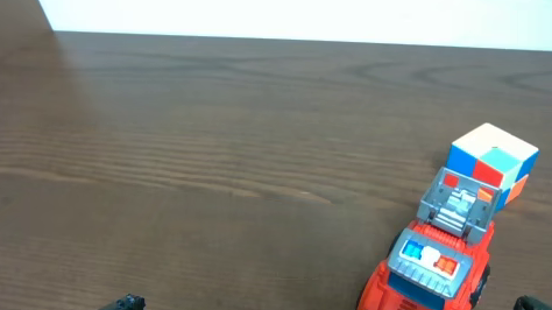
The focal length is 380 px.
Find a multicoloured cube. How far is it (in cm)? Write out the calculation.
Location: (490, 155)
Endpoints: (451, 146), (524, 182)
Span in the image = √((524 - 451)² + (182 - 146)²) = 81 px
Actual span ≈ 6.8 cm
Depth = focal length · actual span / span in the image = 380 · 6.8 / 81 = 31.9 cm
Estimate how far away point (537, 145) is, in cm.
38.5
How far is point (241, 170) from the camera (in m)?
0.362
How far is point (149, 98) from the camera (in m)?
0.466
